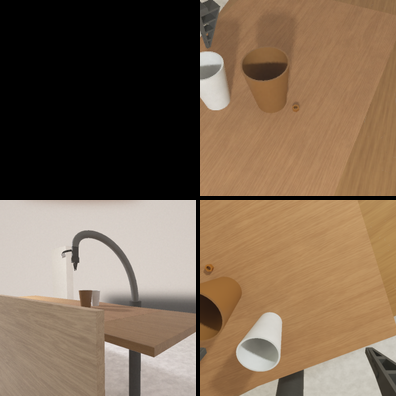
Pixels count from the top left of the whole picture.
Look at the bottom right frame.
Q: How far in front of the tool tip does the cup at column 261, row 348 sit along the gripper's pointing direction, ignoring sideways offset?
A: Estimated 186 mm.
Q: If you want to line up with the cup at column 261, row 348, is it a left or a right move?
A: Hmm, left.
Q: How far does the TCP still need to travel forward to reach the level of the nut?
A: 239 mm more.
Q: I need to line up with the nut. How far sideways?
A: 184 mm to the left, approximately.
